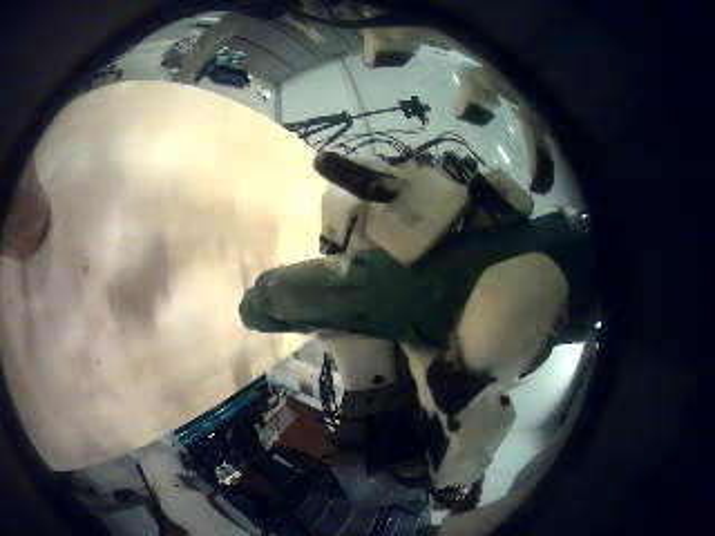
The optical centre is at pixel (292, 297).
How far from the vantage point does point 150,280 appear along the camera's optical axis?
0.20 metres

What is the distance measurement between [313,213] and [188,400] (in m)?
0.60

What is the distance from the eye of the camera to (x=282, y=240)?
40.4cm

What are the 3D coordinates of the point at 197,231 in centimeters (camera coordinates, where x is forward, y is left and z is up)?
(23.9, 15.6, 10.8)

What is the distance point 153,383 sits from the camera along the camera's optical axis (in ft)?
0.66

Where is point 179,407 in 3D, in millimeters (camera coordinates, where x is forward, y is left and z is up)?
(235, 210, -205)

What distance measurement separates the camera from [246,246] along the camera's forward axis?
1.057ft

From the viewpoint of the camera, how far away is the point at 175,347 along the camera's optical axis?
9.12 inches

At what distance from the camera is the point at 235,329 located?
32.1 centimetres

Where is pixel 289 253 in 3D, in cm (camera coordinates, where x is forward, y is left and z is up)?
(43.1, 1.0, 11.6)

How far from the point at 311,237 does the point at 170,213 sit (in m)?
0.40

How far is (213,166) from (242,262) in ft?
0.63

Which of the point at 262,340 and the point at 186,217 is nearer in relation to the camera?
the point at 186,217

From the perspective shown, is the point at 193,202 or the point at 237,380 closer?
the point at 193,202

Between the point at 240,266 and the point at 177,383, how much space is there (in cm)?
24.5

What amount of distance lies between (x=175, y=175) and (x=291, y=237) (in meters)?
0.30

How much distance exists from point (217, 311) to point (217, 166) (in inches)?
10.62

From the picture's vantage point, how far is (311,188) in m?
0.48

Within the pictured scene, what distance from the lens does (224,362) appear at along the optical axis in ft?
1.00

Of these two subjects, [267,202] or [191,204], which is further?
[267,202]

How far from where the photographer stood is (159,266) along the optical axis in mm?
203
